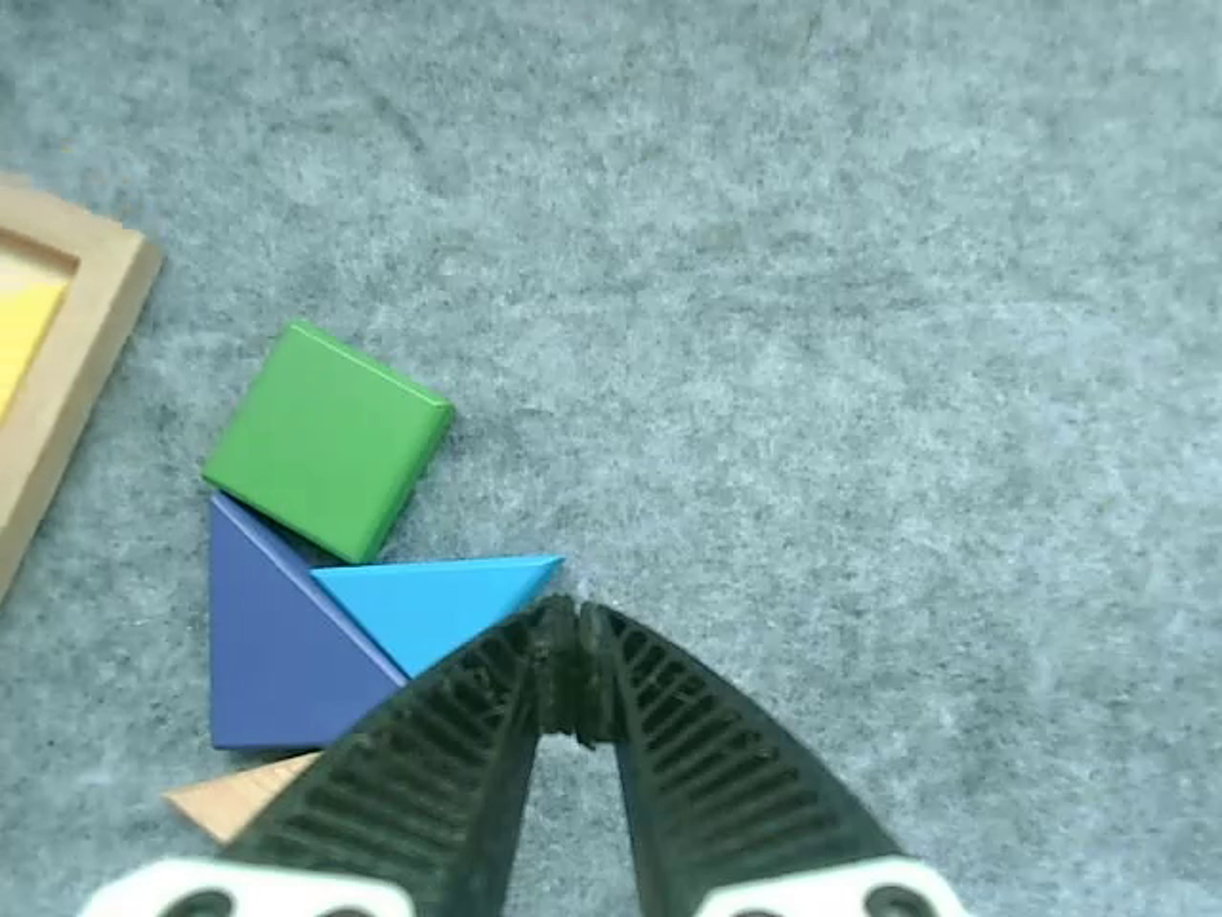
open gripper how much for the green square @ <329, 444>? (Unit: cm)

3.6

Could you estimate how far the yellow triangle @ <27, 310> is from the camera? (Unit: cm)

16.4

